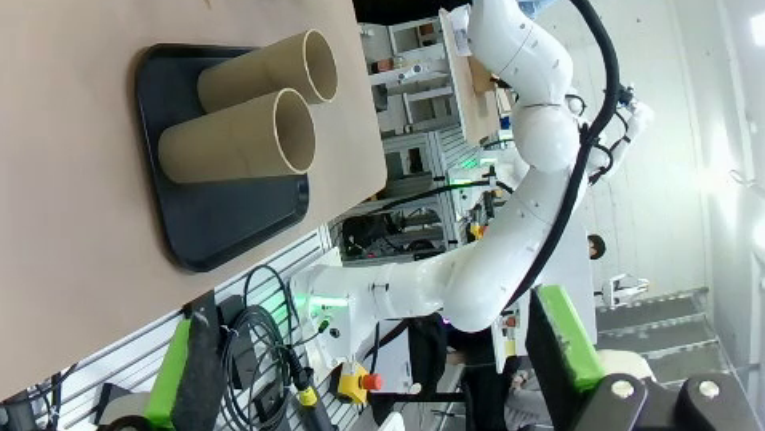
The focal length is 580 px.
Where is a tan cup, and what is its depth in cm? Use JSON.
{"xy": [260, 136], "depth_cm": 54.9}
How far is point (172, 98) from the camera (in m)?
0.651
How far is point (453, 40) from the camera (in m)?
2.465
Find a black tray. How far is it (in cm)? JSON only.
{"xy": [213, 220], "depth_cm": 68.0}
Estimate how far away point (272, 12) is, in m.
0.915
